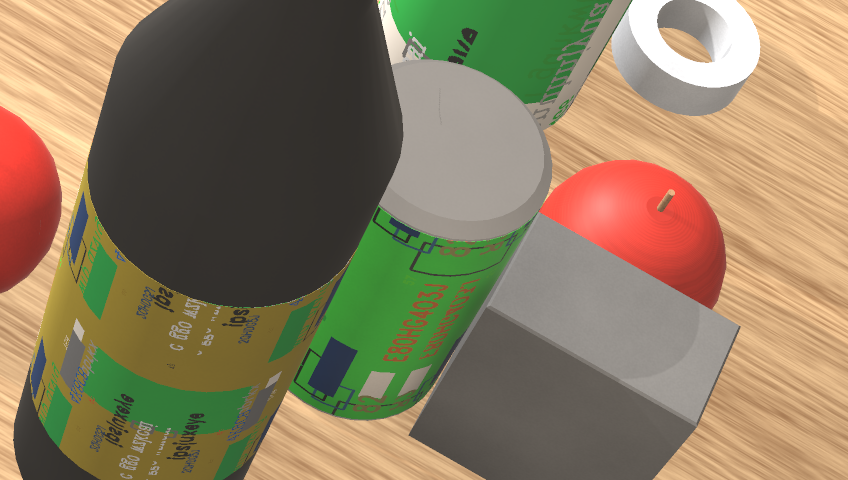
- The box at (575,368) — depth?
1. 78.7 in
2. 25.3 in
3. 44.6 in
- 2
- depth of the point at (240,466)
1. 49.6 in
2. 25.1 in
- 2
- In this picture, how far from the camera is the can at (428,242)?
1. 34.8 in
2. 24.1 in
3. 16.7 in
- 2
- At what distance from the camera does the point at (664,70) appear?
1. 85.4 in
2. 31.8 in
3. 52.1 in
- 2
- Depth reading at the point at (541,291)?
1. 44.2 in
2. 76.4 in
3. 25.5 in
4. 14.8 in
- 3
